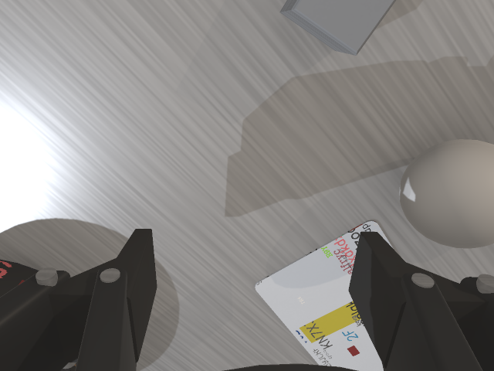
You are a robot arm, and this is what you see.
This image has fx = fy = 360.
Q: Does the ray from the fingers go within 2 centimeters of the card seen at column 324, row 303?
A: no
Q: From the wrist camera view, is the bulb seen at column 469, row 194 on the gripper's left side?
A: no
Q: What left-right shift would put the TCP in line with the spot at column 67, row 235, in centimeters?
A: 6.9 centimeters left or so.
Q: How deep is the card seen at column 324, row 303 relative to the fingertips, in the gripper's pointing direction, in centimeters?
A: Still 2.4 centimeters.
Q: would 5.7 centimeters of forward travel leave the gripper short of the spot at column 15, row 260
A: no
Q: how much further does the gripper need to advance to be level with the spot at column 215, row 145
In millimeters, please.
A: Around 27 millimeters forward.
